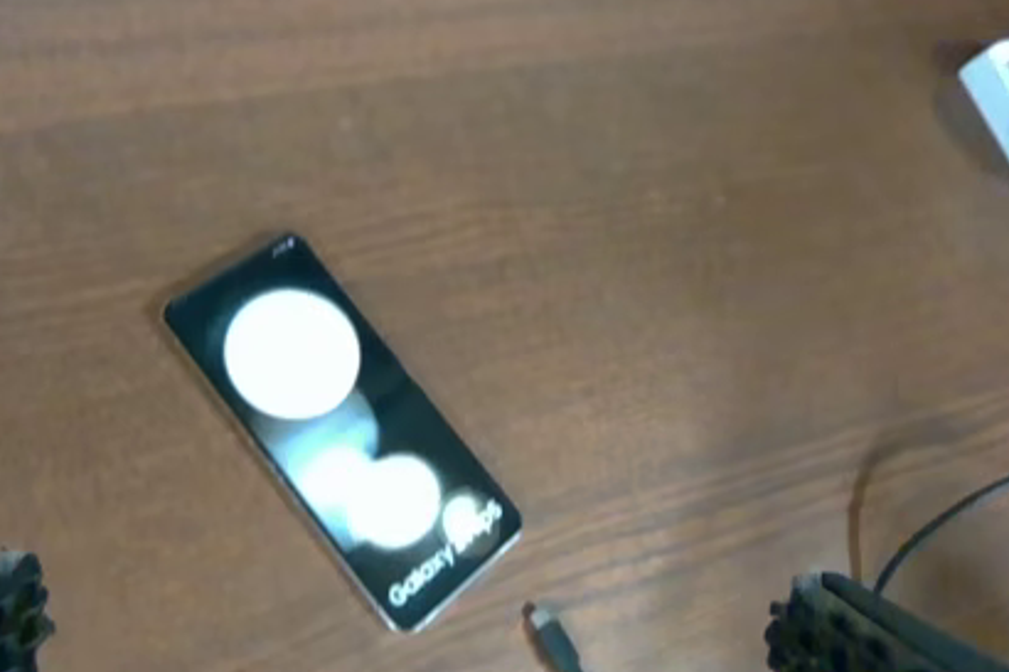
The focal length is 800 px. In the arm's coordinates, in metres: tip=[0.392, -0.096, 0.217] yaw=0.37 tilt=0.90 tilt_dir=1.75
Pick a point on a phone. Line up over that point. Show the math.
Phone: at (417, 520)
Going straight down, the gripper lands at: (280, 655)
Gap right in the picture ≈ 0.051 m
Gap up in the picture ≈ 0.051 m
Picture right, in the arm's axes = (cos(yaw), sin(yaw)) = (cos(0.37), sin(0.37)) = (0.932, 0.362)
Picture up, in the arm's axes = (-sin(yaw), cos(yaw)) = (-0.362, 0.932)
Move = gap right × picture right + gap up × picture up = 0.051 × (0.932, 0.362) + 0.051 × (-0.362, 0.932) = (0.029, 0.066) m
Target = tip + move = (0.392, -0.096) + (0.029, 0.066) = (0.421, -0.030) m
Length of the move = √(0.029² + 0.066²) = 0.072 m
Lined up already (within 0.02 m)? 0.072 ≥ 0.02, so no
